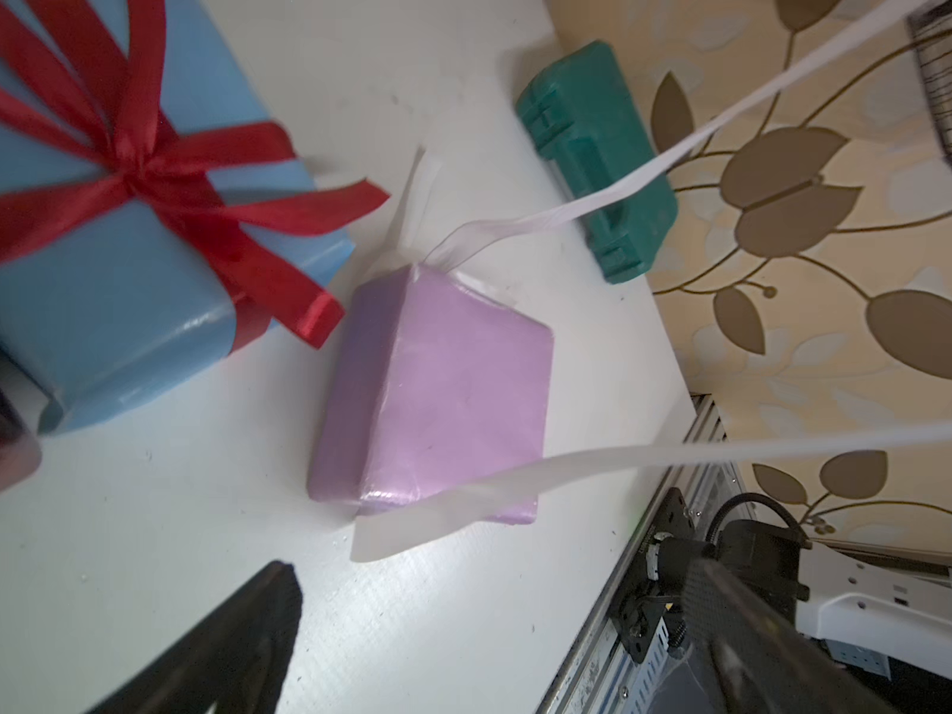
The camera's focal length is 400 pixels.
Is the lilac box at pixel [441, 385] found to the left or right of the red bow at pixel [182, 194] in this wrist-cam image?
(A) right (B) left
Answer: A
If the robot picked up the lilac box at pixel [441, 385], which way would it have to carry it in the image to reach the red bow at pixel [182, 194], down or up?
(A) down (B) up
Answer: B
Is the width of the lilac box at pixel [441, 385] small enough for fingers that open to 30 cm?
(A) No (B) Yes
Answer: B
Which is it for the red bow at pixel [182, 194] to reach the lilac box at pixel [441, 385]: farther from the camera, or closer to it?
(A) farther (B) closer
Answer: A
